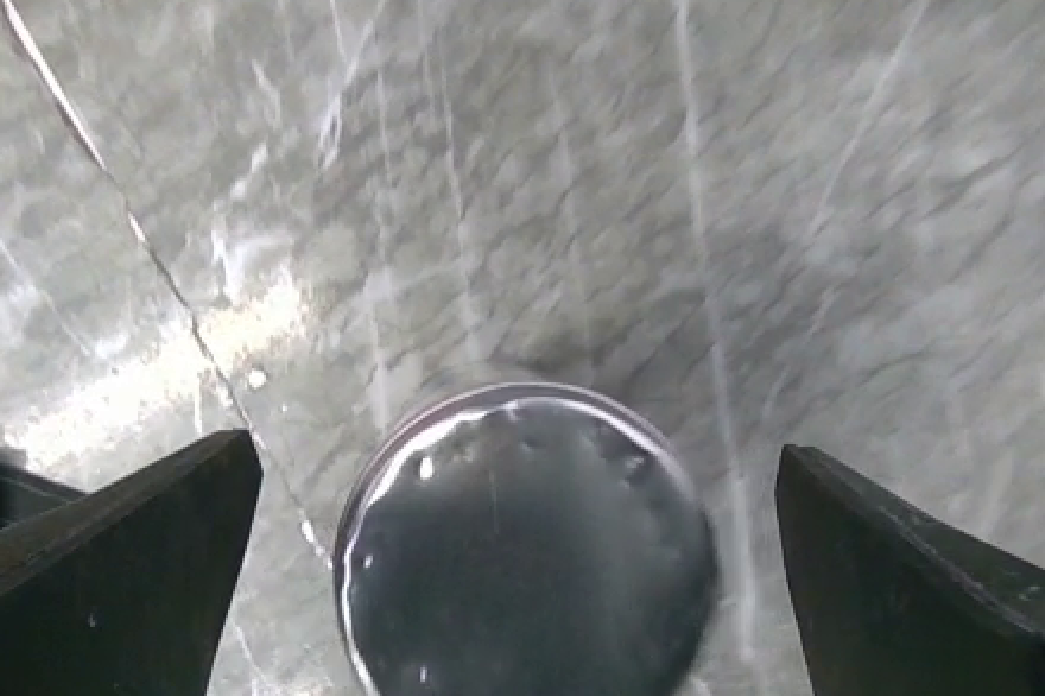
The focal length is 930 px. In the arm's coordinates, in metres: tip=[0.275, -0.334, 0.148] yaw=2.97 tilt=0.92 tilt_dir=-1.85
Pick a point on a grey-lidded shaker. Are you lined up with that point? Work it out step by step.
Grey-lidded shaker: at (526, 564)
Spot straight below the gripper: (515, 460)
Error right in the picture ≈ -0.001 m
Error up in the picture ≈ -0.013 m
Picture right, in the arm's axes = (cos(yaw), sin(yaw)) = (cos(2.97), sin(2.97)) = (-0.985, 0.171)
Picture up, in the arm's axes = (-sin(yaw), cos(yaw)) = (-0.171, -0.985)
Move = error right × picture right + error up × picture up = -0.001 × (-0.985, 0.171) + (-0.013) × (-0.171, -0.985) = (0.003, 0.013) m
New position = tip + move = (0.275, -0.334) + (0.003, 0.013) = (0.278, -0.321) m
Distance to move = √(0.003² + 0.013²) = 0.013 m
Lined up (within 0.02 m)? 0.013 < 0.02, so yes
